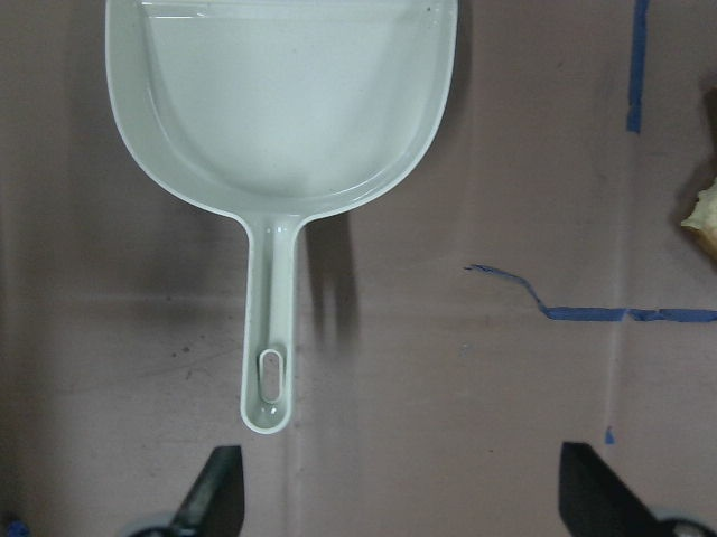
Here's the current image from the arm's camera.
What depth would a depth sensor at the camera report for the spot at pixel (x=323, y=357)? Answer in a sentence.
The picture puts the spot at pixel (x=323, y=357) at a depth of 39.9 cm.
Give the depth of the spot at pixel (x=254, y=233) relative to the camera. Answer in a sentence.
The scene depth at the spot at pixel (x=254, y=233) is 32.4 cm.
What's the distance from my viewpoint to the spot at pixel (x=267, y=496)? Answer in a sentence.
The camera sees the spot at pixel (x=267, y=496) at a depth of 41.1 cm.
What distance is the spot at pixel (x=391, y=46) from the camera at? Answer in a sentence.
Relative to the camera, the spot at pixel (x=391, y=46) sits at a depth of 37.2 cm.
